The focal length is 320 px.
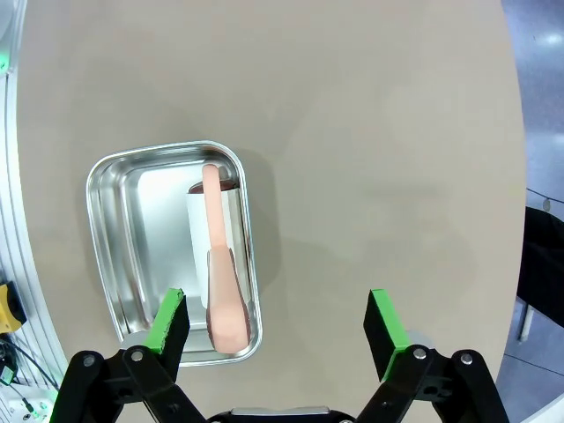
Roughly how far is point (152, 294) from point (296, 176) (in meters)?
0.182

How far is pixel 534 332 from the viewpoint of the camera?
1.397 m

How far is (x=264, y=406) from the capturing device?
0.329 m

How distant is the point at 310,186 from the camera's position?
29.5cm

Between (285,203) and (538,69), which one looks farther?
(538,69)

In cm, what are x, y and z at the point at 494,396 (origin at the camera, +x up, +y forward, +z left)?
(-5.3, 7.0, -6.3)

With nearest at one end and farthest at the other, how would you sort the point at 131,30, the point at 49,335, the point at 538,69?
the point at 131,30, the point at 49,335, the point at 538,69

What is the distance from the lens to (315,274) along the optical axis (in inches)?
12.18

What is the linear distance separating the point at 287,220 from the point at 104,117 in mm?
203

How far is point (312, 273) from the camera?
309mm

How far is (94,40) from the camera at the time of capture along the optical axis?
9.68 inches

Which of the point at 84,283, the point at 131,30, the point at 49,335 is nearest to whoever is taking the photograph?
the point at 131,30

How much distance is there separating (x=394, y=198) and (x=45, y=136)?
1.190ft

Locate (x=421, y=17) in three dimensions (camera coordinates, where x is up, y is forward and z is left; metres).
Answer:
(0.219, 0.279, -0.152)

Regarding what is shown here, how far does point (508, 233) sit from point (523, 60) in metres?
1.539

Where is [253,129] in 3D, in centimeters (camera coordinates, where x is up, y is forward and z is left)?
(7.9, 28.1, 2.7)

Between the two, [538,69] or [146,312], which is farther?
[538,69]

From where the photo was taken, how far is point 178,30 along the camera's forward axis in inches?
10.10

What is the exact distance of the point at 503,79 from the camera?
11.83 inches

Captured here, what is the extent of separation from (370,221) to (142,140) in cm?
23.2

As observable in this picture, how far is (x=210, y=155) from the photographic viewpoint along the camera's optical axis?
0.267m

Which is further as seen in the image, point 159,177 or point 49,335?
point 49,335

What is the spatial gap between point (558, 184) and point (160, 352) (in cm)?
200.2
